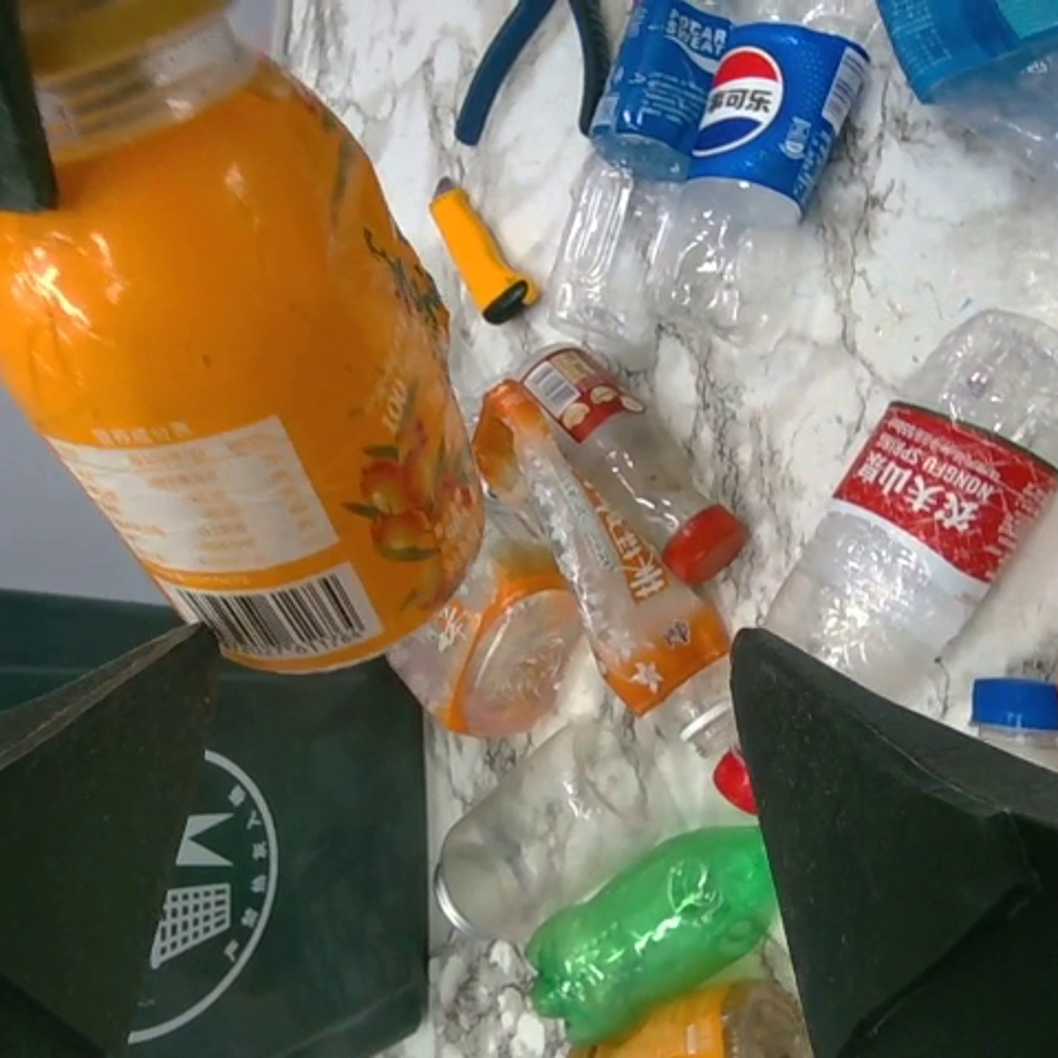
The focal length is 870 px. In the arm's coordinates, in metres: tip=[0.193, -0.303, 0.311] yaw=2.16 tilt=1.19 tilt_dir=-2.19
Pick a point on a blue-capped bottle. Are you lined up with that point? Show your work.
Blue-capped bottle: at (796, 65)
Going straight down, the gripper lands at: (949, 673)
Error right in the image ≈ -0.024 m
Error up in the image ≈ 0.271 m
Image right, in the arm's axes = (cos(yaw), sin(yaw)) = (cos(2.16), sin(2.16)) = (-0.556, 0.831)
Image up, in the arm's axes = (-sin(yaw), cos(yaw)) = (-0.831, -0.556)
Move = error right × image right + error up × image up = -0.024 × (-0.556, 0.831) + 0.271 × (-0.831, -0.556) = (-0.212, -0.171) m
Goal = tip + move = (0.193, -0.303) + (-0.212, -0.171) = (-0.019, -0.474) m
Distance to move = √((-0.212)² + (-0.171)²) = 0.272 m
Lined up (within 0.02 m)? 0.272 ≥ 0.02, so no
